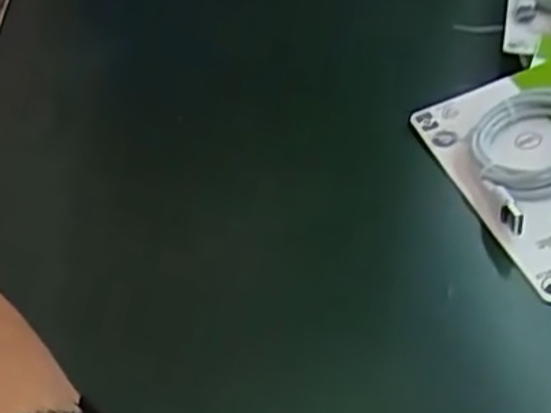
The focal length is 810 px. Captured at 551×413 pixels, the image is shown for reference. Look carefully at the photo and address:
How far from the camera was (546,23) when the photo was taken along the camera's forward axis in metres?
0.531

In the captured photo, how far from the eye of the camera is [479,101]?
0.479 meters

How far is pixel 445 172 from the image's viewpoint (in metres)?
0.463

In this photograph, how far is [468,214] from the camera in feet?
1.422

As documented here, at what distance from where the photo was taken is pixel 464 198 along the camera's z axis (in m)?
0.439

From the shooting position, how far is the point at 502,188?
1.350 ft

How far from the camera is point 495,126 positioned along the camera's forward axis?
0.453m

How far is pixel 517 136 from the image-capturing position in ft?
1.462

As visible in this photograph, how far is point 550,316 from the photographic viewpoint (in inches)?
14.40
